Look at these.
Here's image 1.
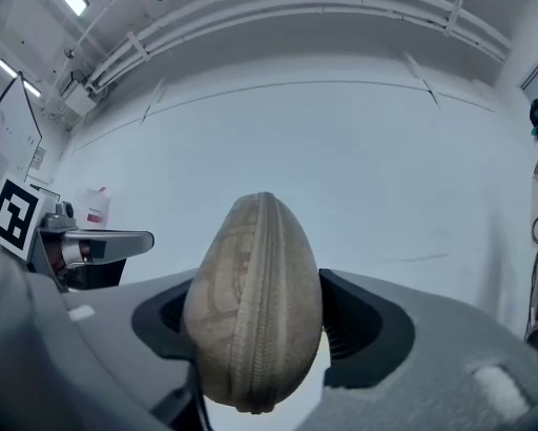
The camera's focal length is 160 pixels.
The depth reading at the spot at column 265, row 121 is 79.3cm.
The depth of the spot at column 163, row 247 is 79.5cm.
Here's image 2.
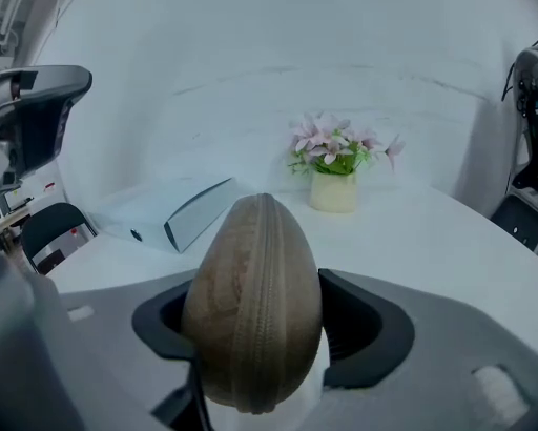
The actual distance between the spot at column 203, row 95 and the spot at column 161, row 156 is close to 23.3cm.
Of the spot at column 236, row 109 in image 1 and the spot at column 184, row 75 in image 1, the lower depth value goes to the spot at column 236, row 109 in image 1.
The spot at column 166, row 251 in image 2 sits 22.1cm from the camera.
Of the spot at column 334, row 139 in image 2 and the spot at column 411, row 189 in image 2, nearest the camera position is the spot at column 334, row 139 in image 2.
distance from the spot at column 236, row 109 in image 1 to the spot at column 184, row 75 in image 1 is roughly 104.0cm
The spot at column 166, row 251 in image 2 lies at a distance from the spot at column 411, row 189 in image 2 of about 57.9cm.
